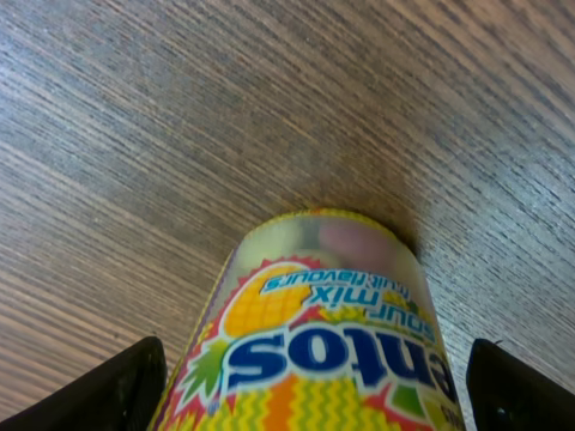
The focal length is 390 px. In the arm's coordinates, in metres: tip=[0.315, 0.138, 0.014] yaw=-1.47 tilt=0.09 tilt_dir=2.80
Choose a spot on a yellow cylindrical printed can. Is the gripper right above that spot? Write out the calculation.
Yellow cylindrical printed can: at (315, 354)
Where the gripper would land: (319, 285)
Error right in the image ≈ 0.002 m
Error up in the image ≈ 0.026 m (measured in the arm's xy plane; from this camera angle, the point appears below the landing spot)
Image right, in the arm's axes = (cos(yaw), sin(yaw)) = (cos(-1.47), sin(-1.47)) = (0.101, -0.995)
Image up, in the arm's axes = (-sin(yaw), cos(yaw)) = (0.995, 0.101)
Move = error right × image right + error up × image up = 0.002 × (0.101, -0.995) + 0.026 × (0.995, 0.101) = (0.026, 0.001) m
Goal = tip + move = (0.315, 0.138) + (0.026, 0.001) = (0.341, 0.139) m
Length of the move = √(0.026² + 0.001²) = 0.026 m
Lined up (within 0.02 m)? 0.026 ≥ 0.02, so no
